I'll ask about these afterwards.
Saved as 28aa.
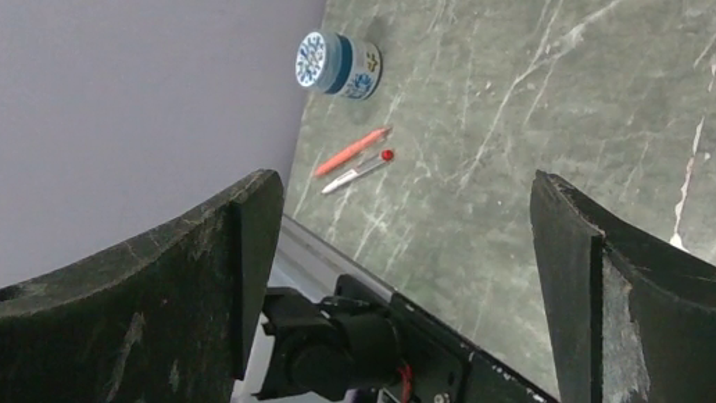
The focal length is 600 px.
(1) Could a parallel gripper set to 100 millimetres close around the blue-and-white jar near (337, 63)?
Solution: Yes.
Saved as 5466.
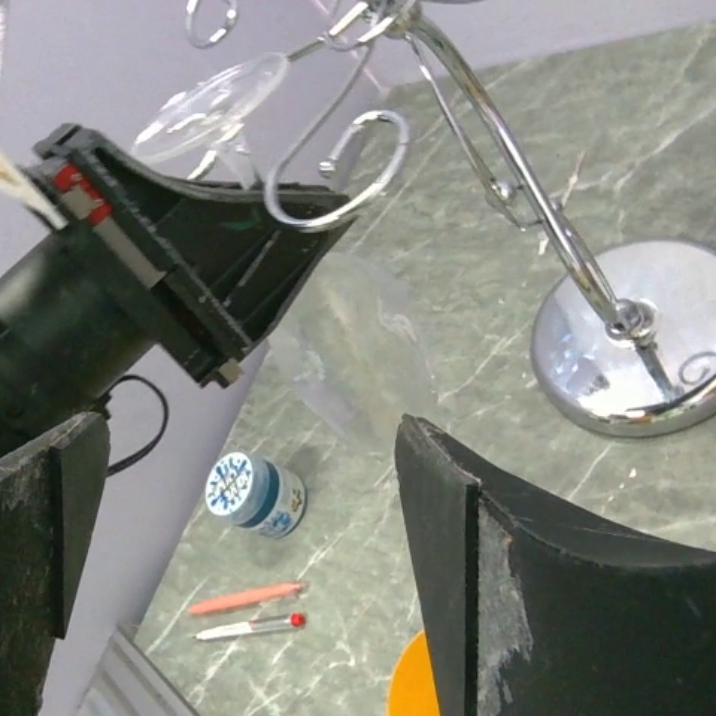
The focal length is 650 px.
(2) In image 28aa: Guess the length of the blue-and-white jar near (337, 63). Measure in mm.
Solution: 92 millimetres.
